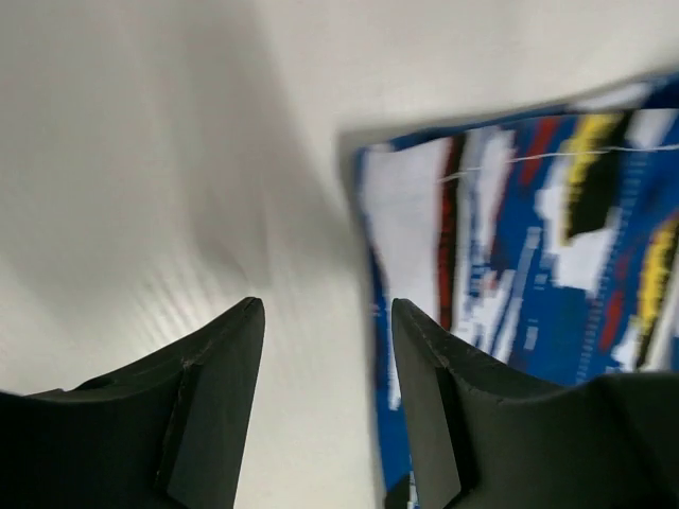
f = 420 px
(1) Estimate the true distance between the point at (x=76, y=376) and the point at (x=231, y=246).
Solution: The distance from the point at (x=76, y=376) to the point at (x=231, y=246) is 0.084m.
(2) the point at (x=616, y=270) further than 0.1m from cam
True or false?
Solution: True
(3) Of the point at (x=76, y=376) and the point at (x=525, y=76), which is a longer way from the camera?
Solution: Of the point at (x=76, y=376) and the point at (x=525, y=76), the one farther from the camera is the point at (x=76, y=376).
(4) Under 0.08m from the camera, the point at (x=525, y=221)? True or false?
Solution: False
